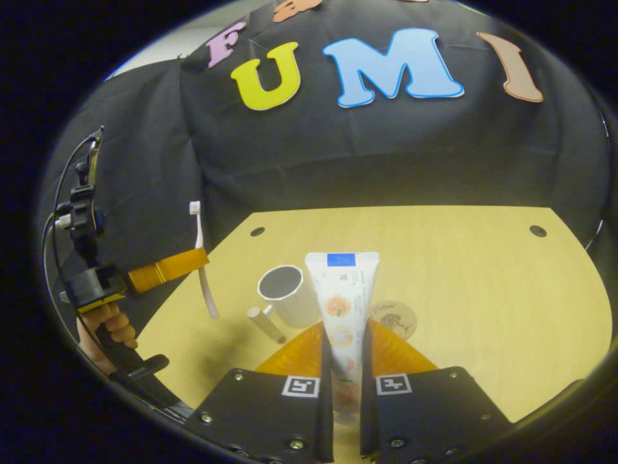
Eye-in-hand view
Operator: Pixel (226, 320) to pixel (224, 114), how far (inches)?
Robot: Roughly 29.7 inches.
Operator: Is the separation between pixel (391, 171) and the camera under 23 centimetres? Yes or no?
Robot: No.
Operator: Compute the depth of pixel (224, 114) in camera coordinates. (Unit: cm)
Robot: Roughly 61.1 centimetres.
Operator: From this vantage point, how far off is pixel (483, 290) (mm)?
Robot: Roughly 252 millimetres.
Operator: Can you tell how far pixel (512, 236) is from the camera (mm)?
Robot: Roughly 316 millimetres.
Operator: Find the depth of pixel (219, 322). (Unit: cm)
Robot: Roughly 39.0 centimetres.
